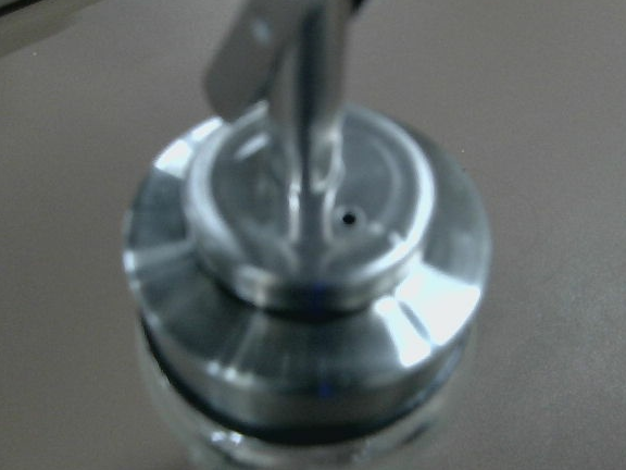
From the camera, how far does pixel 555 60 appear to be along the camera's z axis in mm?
331

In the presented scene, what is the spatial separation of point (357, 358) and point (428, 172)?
0.049 meters

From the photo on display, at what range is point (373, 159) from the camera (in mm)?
125

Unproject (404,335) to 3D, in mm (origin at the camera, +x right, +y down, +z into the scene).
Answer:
(21, 24, 117)

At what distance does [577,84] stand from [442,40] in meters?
0.093

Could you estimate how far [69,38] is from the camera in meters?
0.360

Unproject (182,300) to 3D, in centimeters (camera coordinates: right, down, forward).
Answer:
(-3.1, 1.6, 12.1)

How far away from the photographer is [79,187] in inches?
11.33

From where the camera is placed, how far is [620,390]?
0.216 metres

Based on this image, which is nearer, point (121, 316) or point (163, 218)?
point (163, 218)

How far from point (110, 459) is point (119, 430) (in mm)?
12

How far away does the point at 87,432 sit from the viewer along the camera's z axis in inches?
8.52

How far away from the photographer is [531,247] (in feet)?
0.839

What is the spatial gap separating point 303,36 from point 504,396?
0.611ft

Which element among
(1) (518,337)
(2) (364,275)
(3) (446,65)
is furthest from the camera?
(3) (446,65)

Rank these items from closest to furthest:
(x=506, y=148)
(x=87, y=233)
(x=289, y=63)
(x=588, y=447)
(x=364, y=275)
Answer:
(x=289, y=63), (x=364, y=275), (x=588, y=447), (x=87, y=233), (x=506, y=148)

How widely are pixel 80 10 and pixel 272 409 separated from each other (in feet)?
1.217

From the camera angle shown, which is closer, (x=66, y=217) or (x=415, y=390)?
(x=415, y=390)

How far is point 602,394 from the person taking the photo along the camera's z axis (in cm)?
21.6

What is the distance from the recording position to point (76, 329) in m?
0.242

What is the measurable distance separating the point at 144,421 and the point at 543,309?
189mm

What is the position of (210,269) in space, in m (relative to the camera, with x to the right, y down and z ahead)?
(-0.024, 0.008, 0.120)

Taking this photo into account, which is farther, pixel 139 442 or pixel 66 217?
pixel 66 217
